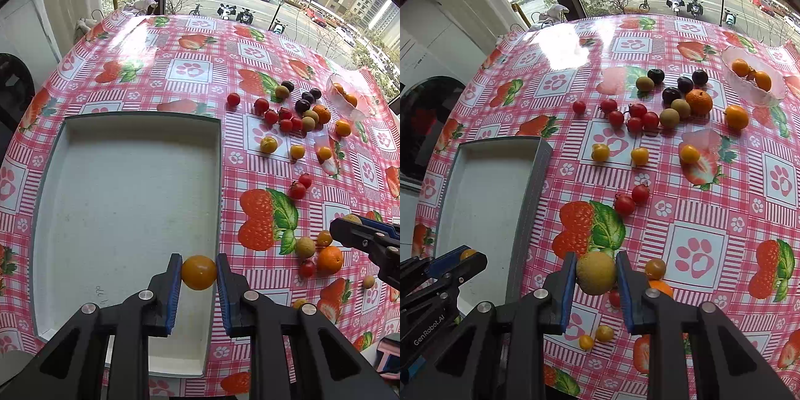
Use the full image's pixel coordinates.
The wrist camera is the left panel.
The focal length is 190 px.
i need the depth for the yellow cherry tomato at (x=199, y=272)
In cm, please. Leave out the unit.
=> 10.7
In this picture, how far from the camera is the grey tray at (x=123, y=197) (cm)? Leave out the unit.
=> 20.5
Given 10 cm, is the point at (x=290, y=168) nearer the camera than that? Write 1 for yes and 0 for no.
=> 0
From where this photo was taken, how far away is the point at (x=305, y=299) (cm)? Leave out the unit.
=> 20.1
Depth ordering question: the point at (x=157, y=105) in front of the point at (x=121, y=268) relative to the camera? Write 1 for yes and 0 for no.
=> 0
